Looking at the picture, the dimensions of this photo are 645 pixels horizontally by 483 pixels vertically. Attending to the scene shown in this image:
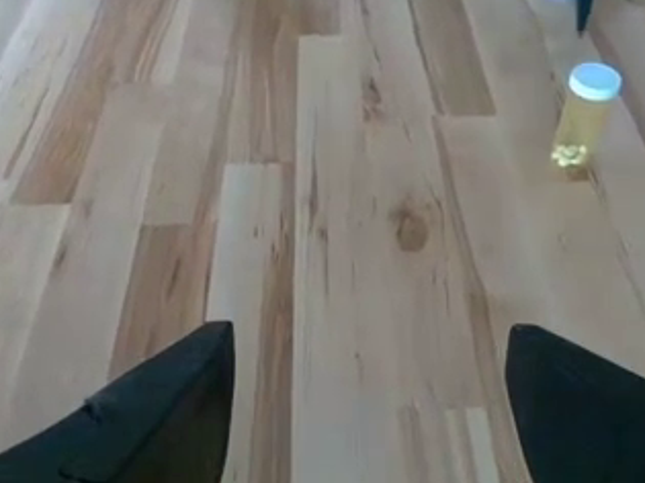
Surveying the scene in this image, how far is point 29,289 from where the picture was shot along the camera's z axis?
13.86 inches

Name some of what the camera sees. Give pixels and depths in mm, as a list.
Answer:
- yellow bottle (588, 117): 377 mm

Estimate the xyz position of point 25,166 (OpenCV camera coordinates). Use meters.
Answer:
(-0.187, -0.047, 0.416)

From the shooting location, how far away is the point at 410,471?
284mm

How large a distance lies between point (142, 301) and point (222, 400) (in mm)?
263

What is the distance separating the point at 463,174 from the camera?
40.4cm

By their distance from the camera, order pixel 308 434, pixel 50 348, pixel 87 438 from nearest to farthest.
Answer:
1. pixel 87 438
2. pixel 308 434
3. pixel 50 348

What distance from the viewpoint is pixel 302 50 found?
496 mm

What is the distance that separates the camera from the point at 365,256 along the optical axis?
0.363 m

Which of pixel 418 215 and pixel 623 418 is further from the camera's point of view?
pixel 418 215

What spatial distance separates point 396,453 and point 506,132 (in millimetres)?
232

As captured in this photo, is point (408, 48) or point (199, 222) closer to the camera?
point (199, 222)

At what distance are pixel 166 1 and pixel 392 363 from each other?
380 millimetres

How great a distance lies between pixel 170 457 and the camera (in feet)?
0.234

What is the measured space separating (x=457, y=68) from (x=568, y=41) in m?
0.093

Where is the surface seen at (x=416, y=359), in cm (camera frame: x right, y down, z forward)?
(4.5, 5.7, 32.1)

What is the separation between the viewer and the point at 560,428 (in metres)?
0.089

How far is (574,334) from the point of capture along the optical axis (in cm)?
32.8
